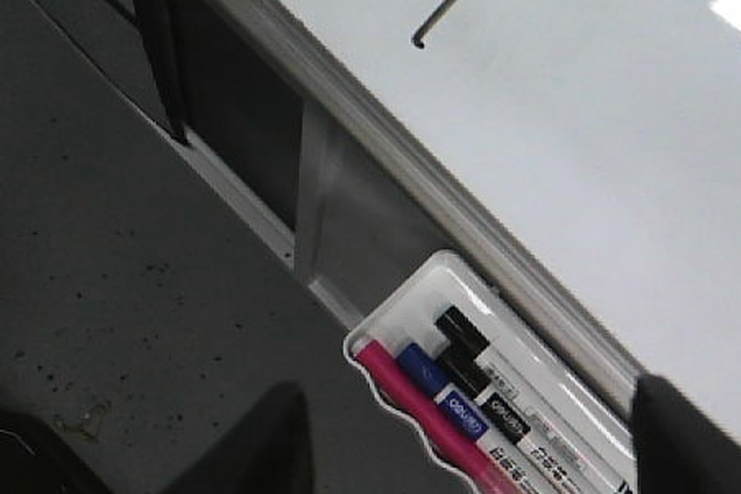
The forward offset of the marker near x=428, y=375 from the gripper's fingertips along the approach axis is 11.0 inches.
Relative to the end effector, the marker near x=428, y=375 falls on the left.
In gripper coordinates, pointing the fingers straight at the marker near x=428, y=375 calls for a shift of 1.0 inches left and 6.4 inches down.
